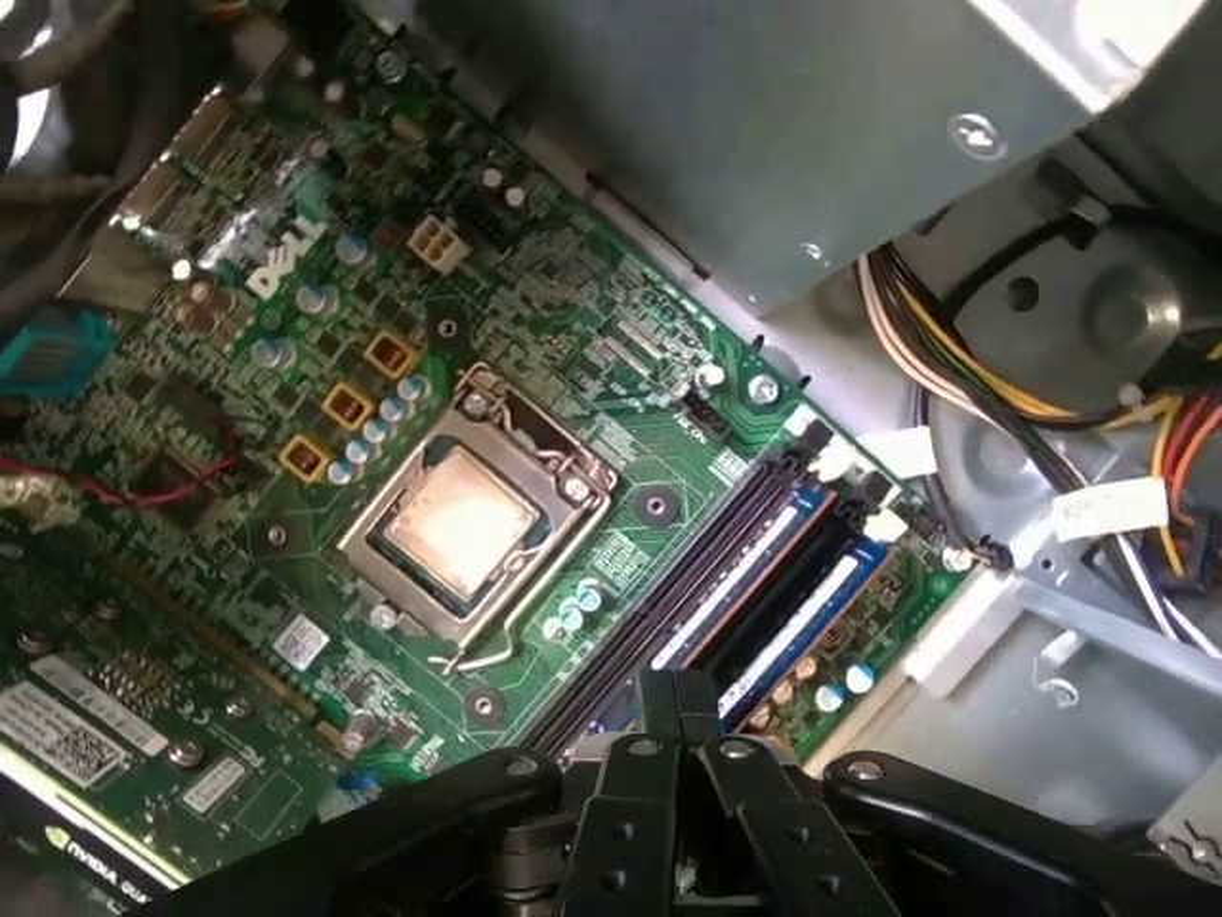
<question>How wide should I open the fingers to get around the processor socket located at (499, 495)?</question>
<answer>6.7 centimeters</answer>
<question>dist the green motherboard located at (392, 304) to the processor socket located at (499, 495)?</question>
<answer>6.0 centimeters</answer>
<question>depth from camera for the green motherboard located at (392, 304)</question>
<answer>20.5 centimeters</answer>
